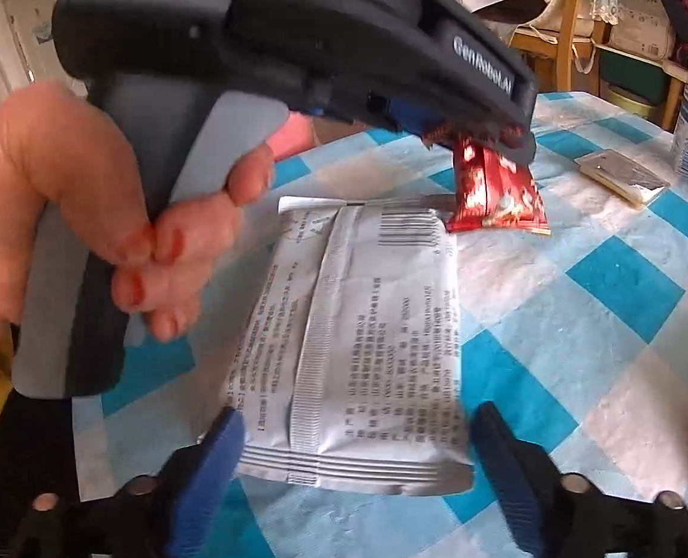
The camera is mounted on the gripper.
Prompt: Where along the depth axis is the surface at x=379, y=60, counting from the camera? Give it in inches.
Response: 2.7

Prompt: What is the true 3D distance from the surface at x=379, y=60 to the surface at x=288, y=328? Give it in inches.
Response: 3.7

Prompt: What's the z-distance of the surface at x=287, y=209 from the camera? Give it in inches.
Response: 7.6

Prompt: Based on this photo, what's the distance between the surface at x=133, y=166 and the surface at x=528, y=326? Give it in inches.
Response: 5.9

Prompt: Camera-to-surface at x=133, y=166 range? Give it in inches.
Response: 2.8

